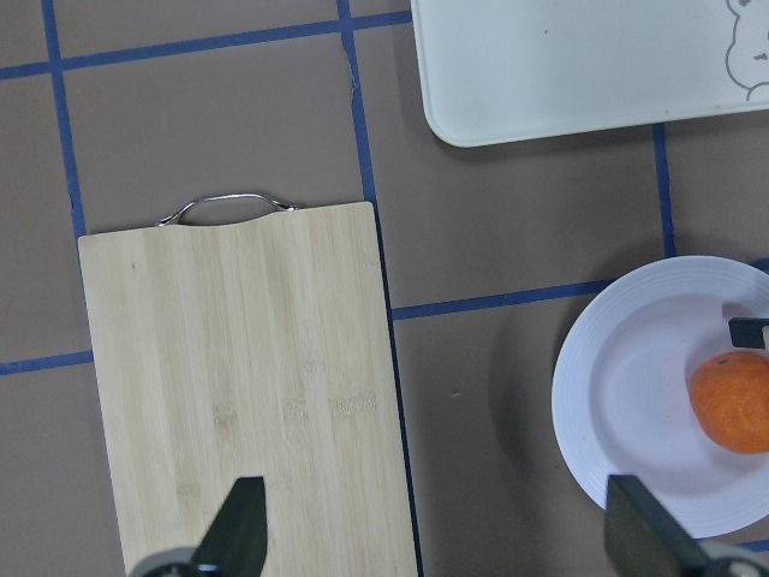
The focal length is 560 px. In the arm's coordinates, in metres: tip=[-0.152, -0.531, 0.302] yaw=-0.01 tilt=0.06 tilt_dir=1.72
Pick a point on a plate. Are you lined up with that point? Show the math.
Plate: at (633, 348)
Spot straight below the gripper: (406, 342)
Offset right in the image ≈ 0.187 m
Offset up in the image ≈ -0.006 m
Image right, in the arm's axes = (cos(yaw), sin(yaw)) = (cos(-0.01), sin(-0.01)) = (1.000, -0.010)
Image up, in the arm's axes = (-sin(yaw), cos(yaw)) = (0.010, 1.000)
Move = offset right * image right + offset up * image up = 0.187 * (1.000, -0.010) + (-0.006) * (0.010, 1.000) = (0.187, -0.008) m
Goal = tip + move = (-0.152, -0.531) + (0.187, -0.008) = (0.035, -0.539) m
Length of the move = sqrt(0.187^2 + (-0.008)^2) = 0.187 m
Lined up (within 0.02 m)? 0.187 >= 0.02, so no
